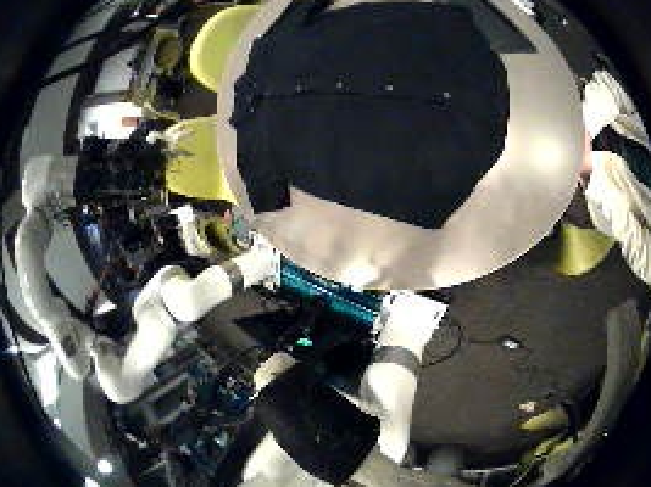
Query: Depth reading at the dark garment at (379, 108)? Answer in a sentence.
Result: In this image, the depth of the dark garment at (379, 108) is roughly 24.8 centimetres.
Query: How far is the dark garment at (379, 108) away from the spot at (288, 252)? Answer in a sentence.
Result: A string stretched from the dark garment at (379, 108) to the spot at (288, 252) would measure 35.5 centimetres.
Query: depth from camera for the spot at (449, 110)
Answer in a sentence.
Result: In camera coordinates, the spot at (449, 110) has a depth of 19.7 centimetres.
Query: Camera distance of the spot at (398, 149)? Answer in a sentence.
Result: From the viewpoint of this photo, the spot at (398, 149) is 25.5 centimetres away.
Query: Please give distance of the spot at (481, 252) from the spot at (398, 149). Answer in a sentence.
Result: Measured point to point, the spot at (481, 252) and the spot at (398, 149) are 20.7 centimetres apart.
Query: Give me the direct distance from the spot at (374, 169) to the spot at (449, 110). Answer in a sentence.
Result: In the real scene, the spot at (374, 169) and the spot at (449, 110) are separated by 15.2 centimetres, point to point.
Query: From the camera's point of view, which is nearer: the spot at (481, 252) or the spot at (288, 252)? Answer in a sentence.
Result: Looking at the spot at (481, 252) and the spot at (288, 252), the camera sits closer to the spot at (481, 252).
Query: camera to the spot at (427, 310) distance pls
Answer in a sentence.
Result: Measured from the camera, the spot at (427, 310) is 34.9 centimetres away.
